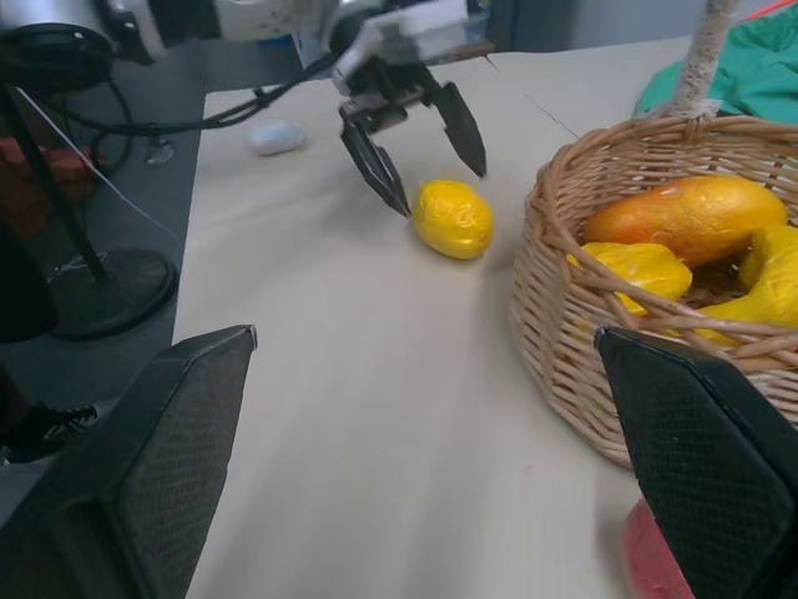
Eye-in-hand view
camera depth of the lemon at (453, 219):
34.1 cm
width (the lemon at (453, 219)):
6.1 cm
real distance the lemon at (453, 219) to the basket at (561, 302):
13.1 cm
